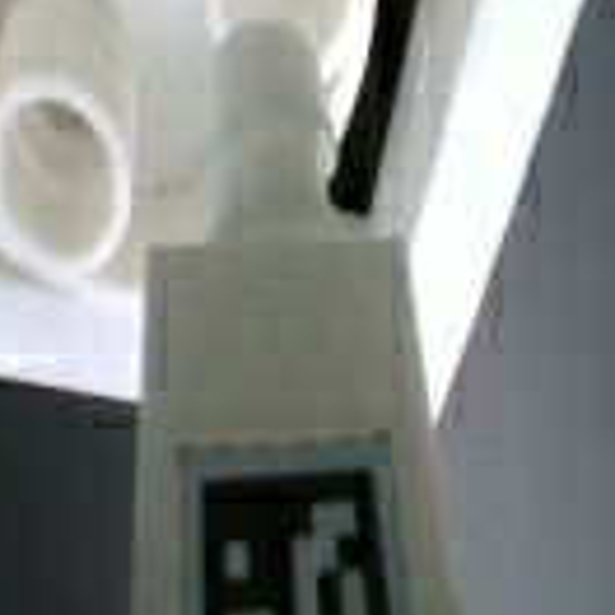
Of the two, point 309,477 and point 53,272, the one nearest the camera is point 309,477.
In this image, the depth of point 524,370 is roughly 24.3cm.
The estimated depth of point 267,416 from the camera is 8.1cm.
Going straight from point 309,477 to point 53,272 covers 10.9cm.
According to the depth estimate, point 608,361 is 24.4cm from the camera.
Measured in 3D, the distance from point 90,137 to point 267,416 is 11.4cm.
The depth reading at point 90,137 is 17.9cm.
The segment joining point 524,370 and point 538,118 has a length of 9.1cm.
